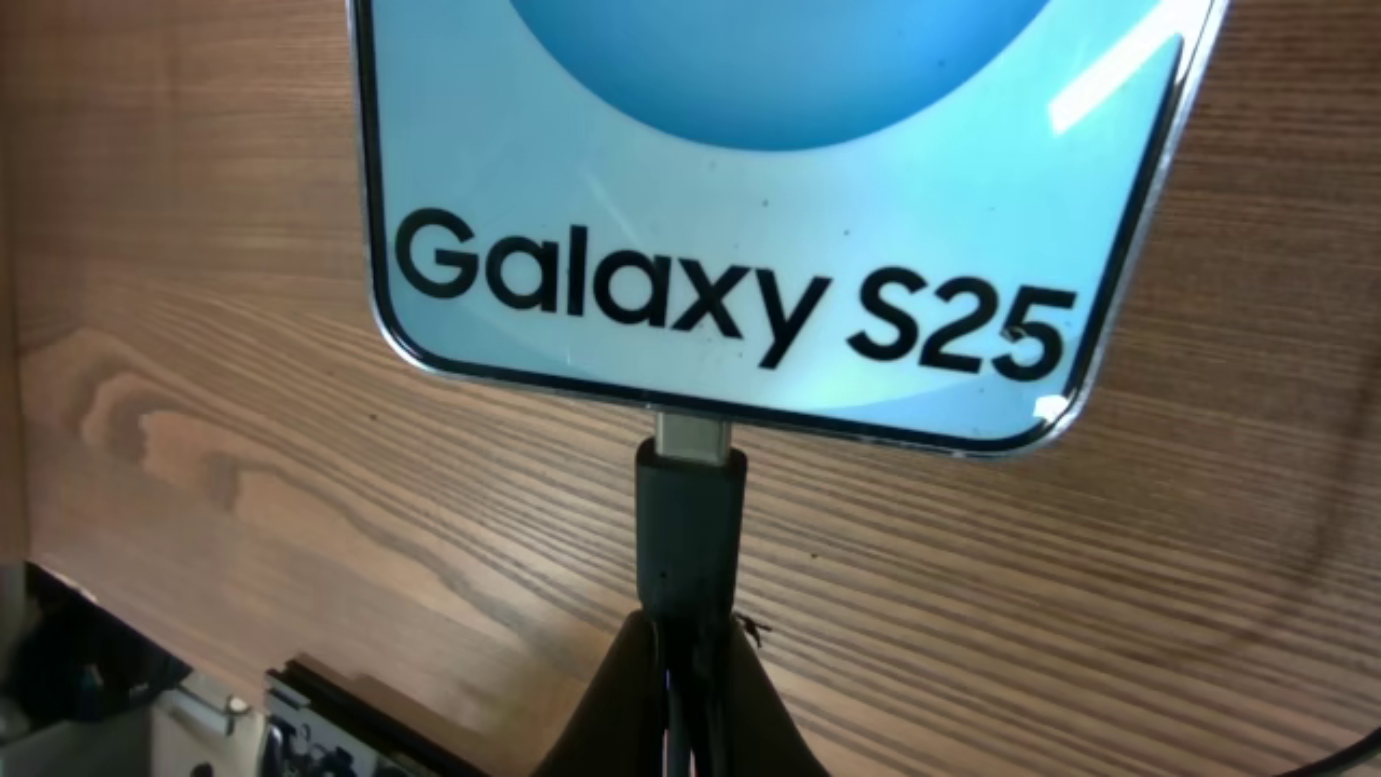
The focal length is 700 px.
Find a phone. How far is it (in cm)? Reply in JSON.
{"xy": [769, 212], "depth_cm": 5.9}
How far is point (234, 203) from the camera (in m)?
0.441
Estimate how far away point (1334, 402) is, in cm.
20.2
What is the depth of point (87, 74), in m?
0.512
